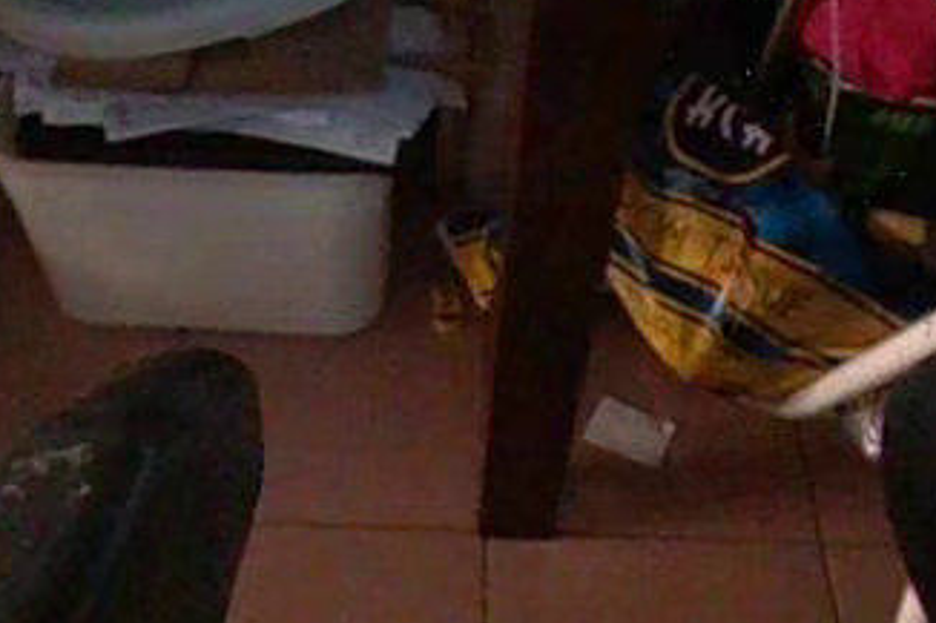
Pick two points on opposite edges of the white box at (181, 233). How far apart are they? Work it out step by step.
Physical size ≈ 30.4 cm
Edges: (7, 193), (382, 280)
Size in the image = sqrt((382 - 7)^2 + (280 - 193)^2) = 385 px
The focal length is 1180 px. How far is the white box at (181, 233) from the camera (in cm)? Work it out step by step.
Distance = focal length * physical size / size in the image = 1180 * 30.4 / 385 = 93.2 cm
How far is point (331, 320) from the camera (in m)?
1.013
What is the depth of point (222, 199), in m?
0.920
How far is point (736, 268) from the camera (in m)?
0.916
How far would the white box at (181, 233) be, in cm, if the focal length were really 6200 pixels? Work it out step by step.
Distance = focal length * physical size / size in the image = 6200 * 30.4 / 385 = 489.6 cm
